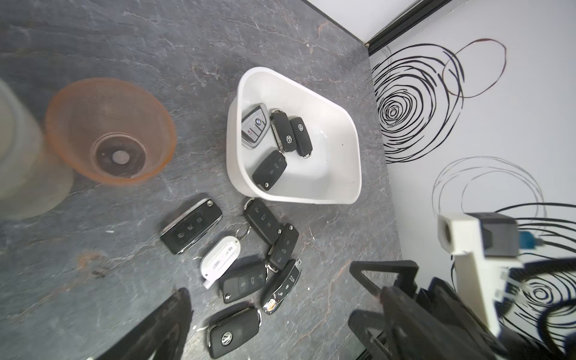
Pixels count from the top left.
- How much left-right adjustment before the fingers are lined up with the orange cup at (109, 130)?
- 17.6 centimetres to the left to line up with the orange cup at (109, 130).
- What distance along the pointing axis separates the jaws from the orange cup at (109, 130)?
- Estimated 13.8 centimetres.
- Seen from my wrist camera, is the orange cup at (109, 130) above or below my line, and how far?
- About 4.0 centimetres up.
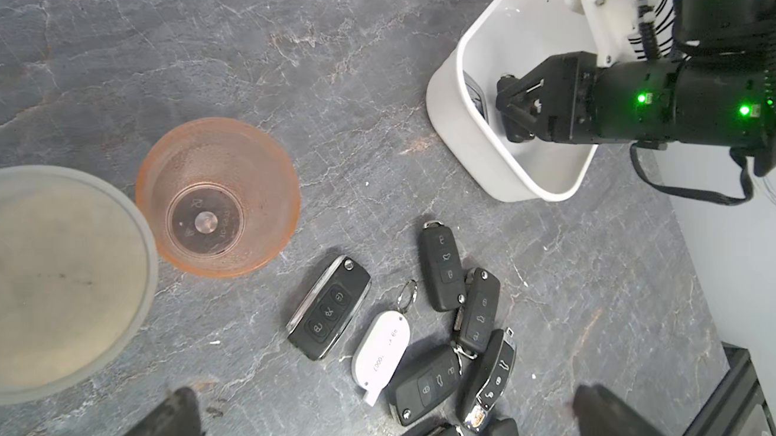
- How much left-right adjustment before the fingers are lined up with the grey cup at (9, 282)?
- 10.9 centimetres to the left to line up with the grey cup at (9, 282).
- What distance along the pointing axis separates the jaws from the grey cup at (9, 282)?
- Estimated 2.8 centimetres.
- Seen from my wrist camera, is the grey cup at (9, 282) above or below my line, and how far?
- About 1.1 centimetres up.
